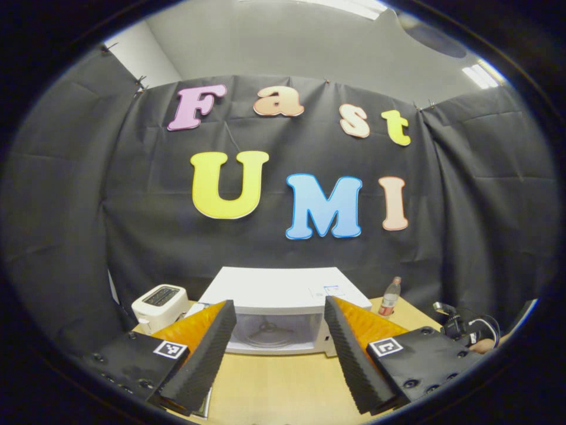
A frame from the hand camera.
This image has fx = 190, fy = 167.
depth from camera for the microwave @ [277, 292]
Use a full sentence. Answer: The photo places the microwave @ [277, 292] at a depth of 47 cm.
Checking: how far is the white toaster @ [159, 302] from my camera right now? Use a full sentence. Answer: The white toaster @ [159, 302] has a depth from the camera of 45 cm.
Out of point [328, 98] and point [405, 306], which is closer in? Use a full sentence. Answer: Point [328, 98] and point [405, 306] differ in depth, and the closer of them is point [405, 306].
